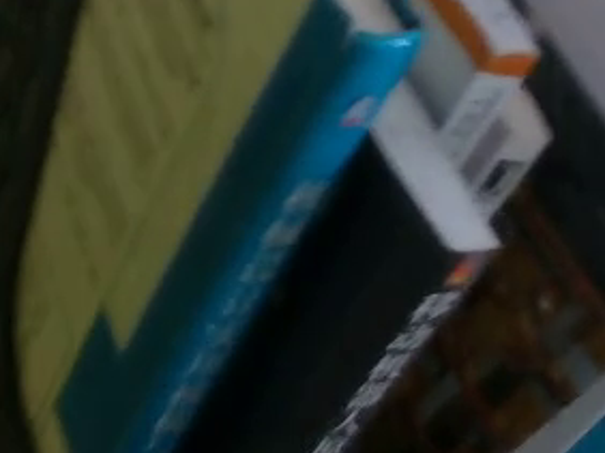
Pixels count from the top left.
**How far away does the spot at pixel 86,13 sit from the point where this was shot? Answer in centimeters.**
Approx. 35.0 cm.

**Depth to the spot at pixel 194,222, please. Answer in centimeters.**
Approx. 29.4 cm.

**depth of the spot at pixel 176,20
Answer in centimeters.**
Approx. 30.4 cm.

